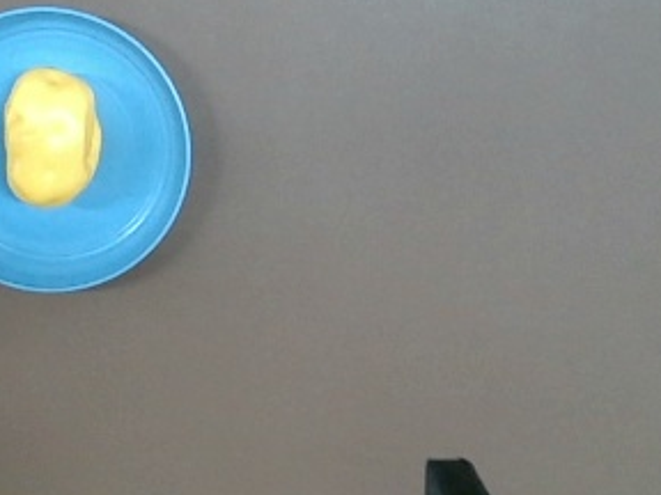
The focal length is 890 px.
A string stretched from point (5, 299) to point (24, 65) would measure 17.2 centimeters.
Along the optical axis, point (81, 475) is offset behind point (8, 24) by 10.4 centimeters.
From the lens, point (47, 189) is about 56.6 centimeters away.
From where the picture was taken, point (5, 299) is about 63.3 centimeters away.
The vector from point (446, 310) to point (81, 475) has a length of 30.1 centimeters.
